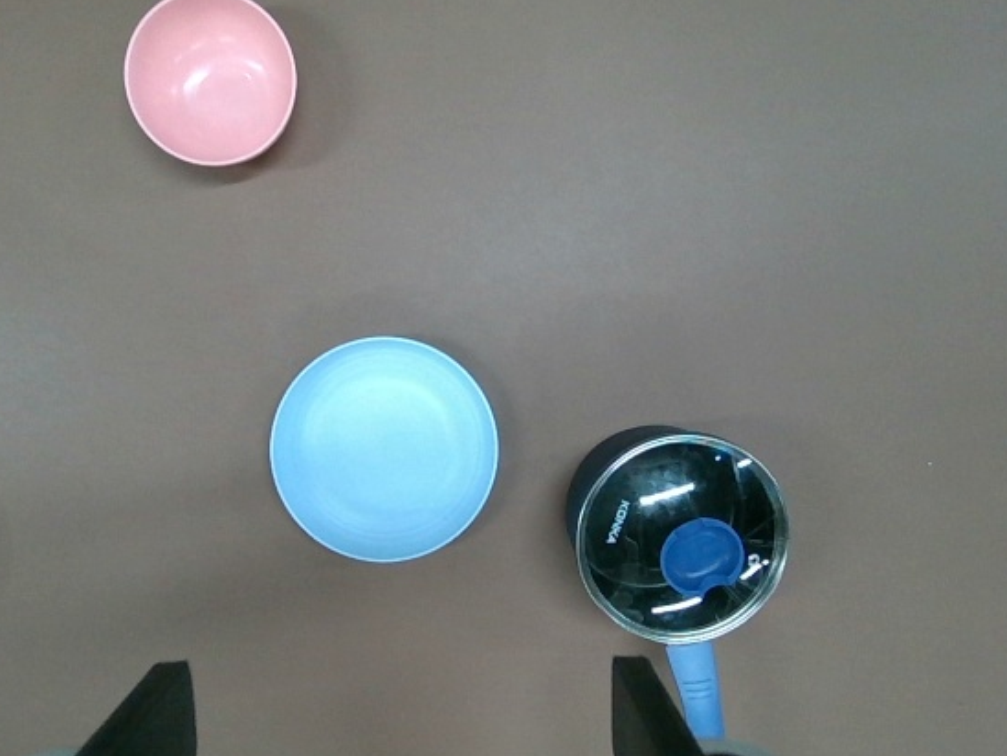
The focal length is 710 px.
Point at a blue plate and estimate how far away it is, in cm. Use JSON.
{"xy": [384, 446], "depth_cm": 63.2}
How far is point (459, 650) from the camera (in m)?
0.663
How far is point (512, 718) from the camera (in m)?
0.667
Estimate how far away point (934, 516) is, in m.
0.645
